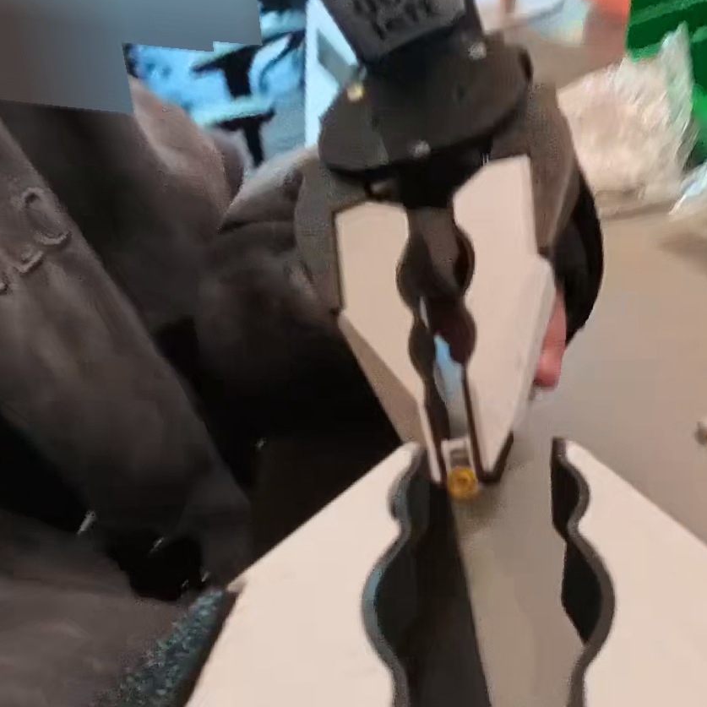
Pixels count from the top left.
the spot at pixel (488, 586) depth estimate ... 0.28 metres.
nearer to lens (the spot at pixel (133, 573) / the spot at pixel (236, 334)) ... The spot at pixel (133, 573).
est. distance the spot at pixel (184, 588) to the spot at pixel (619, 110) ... 0.44 metres.
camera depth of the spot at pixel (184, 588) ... 0.34 metres.
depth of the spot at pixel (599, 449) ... 0.33 metres.
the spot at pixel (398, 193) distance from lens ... 0.24 metres.
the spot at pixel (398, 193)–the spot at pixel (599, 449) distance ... 0.17 metres.
